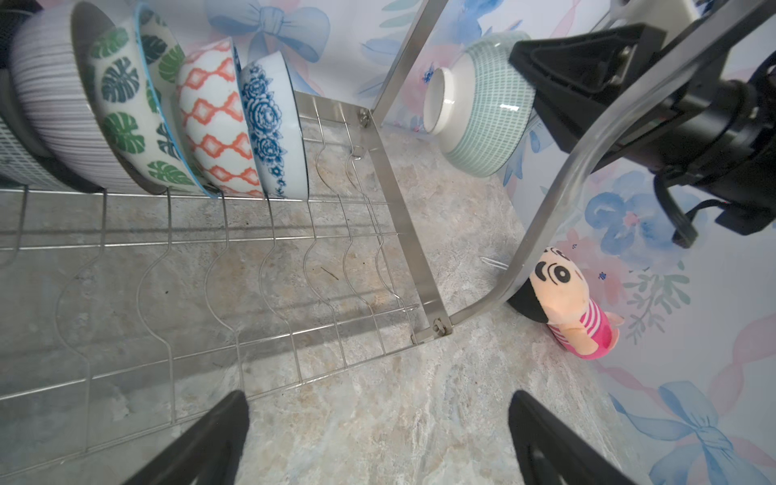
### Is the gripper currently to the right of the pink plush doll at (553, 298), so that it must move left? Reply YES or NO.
NO

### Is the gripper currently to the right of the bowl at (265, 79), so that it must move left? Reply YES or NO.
YES

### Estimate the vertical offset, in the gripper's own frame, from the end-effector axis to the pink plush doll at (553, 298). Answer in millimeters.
Go 123 millimeters down.

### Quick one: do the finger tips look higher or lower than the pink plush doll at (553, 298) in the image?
The finger tips are lower in the image.

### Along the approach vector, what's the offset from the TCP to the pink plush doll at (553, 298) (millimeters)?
222 millimeters along the approach axis.

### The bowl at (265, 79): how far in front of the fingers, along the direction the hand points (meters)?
The bowl at (265, 79) is 0.17 meters ahead.

